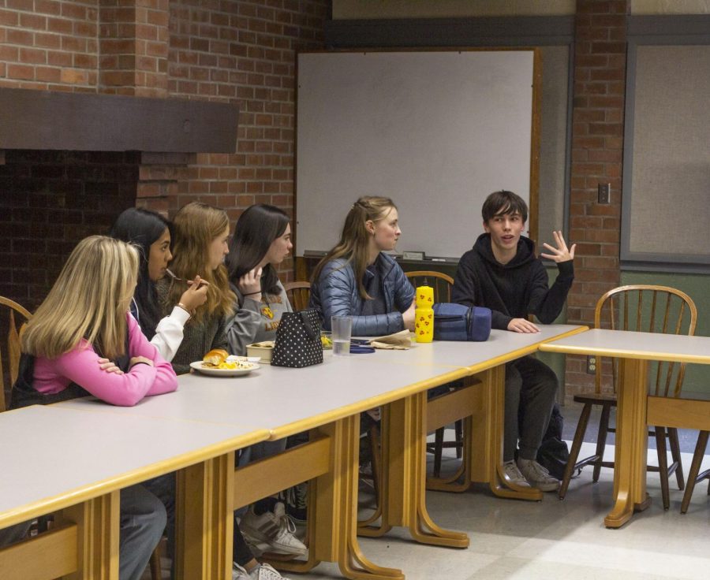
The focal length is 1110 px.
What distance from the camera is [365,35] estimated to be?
659 cm

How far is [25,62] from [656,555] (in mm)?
3111

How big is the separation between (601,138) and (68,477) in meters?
4.55

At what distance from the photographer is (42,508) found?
204 centimetres

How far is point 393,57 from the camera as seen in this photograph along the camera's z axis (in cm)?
626

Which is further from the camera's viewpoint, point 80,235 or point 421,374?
point 80,235

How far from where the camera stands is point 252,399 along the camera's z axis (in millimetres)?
3006

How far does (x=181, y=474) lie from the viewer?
9.28 feet

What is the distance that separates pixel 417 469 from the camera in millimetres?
3832

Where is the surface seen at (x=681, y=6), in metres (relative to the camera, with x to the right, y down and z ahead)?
(1.76, -1.53, 5.99)

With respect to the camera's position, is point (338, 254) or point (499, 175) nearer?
point (338, 254)

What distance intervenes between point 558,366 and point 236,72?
2448mm

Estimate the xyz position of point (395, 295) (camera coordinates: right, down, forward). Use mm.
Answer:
(166, 21, 4520)

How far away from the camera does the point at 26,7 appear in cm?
456

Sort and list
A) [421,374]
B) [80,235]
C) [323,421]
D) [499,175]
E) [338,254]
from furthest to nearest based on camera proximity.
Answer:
1. [499,175]
2. [80,235]
3. [338,254]
4. [421,374]
5. [323,421]

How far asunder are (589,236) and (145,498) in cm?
398

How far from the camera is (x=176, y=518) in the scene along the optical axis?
2.88m

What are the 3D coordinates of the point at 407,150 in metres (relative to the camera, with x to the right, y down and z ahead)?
(0.30, -0.79, 6.27)

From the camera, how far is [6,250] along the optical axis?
5.26m

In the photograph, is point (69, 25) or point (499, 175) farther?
point (499, 175)

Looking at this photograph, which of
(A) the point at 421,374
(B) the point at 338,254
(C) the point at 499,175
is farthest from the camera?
(C) the point at 499,175

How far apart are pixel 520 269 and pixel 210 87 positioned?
202 centimetres

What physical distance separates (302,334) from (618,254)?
3.14m
